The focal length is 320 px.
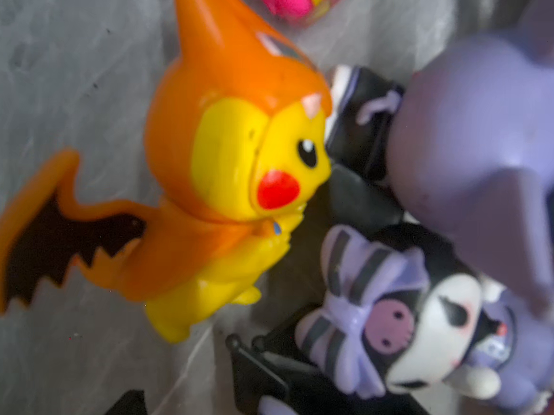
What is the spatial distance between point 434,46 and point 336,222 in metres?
0.049

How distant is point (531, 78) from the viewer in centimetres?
5.2

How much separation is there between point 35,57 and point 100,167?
0.109 feet

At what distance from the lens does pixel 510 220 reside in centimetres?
4.7

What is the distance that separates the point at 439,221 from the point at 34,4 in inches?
4.56

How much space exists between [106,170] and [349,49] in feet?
0.251

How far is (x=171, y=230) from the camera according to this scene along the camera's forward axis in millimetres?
62

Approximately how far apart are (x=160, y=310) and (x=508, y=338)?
0.075 m

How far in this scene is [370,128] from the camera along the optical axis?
0.073 metres

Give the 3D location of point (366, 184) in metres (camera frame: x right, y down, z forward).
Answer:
(0.021, -0.005, 0.076)

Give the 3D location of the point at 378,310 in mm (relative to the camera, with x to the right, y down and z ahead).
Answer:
(20, 20, 64)

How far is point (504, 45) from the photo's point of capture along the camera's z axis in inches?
2.19

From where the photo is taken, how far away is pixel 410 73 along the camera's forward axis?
0.281ft

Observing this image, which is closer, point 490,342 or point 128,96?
point 490,342

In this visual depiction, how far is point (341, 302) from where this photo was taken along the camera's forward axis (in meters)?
0.066

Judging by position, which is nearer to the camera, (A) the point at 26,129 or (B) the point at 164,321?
(B) the point at 164,321

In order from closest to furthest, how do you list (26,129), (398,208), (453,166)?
(453,166) → (398,208) → (26,129)

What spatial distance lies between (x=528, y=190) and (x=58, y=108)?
0.114m

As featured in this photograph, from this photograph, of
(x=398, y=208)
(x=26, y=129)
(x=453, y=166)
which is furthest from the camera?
(x=26, y=129)

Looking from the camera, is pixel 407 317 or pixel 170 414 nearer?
pixel 407 317

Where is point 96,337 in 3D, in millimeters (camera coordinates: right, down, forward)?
(-63, 43, 108)

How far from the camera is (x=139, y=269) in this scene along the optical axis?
0.203 ft

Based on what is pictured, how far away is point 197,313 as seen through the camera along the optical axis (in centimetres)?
6.5
